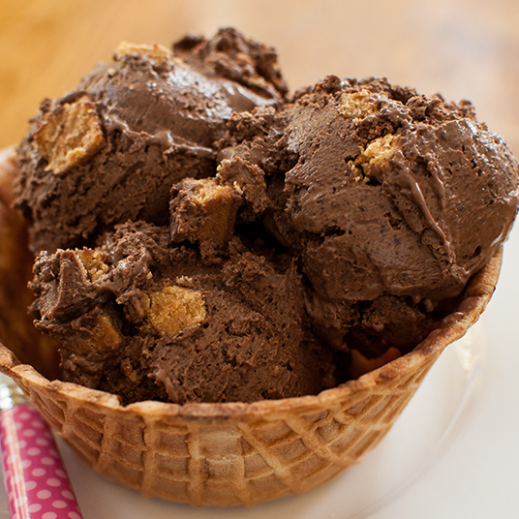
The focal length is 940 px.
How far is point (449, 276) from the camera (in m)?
0.177
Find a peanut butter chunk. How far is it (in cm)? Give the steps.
Position in the image: (204, 214)
Edges: (204, 179), (204, 258)
Apparent size = 258 - 179 = 79 px
Actual size ≈ 1.5 cm
Depth = focal length * actual size / apparent size = 940 * 1.5 / 79 = 17.8 cm
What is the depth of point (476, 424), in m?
0.199
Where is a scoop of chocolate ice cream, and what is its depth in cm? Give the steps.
Position in the image: (177, 321)
Edges: (35, 292), (331, 356)
Apparent size = sqrt((331 - 35)^2 + (356 - 292)^2) = 303 px
Actual size ≈ 5.8 cm
Depth = focal length * actual size / apparent size = 940 * 5.8 / 303 = 18.0 cm
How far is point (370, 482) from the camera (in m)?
0.195
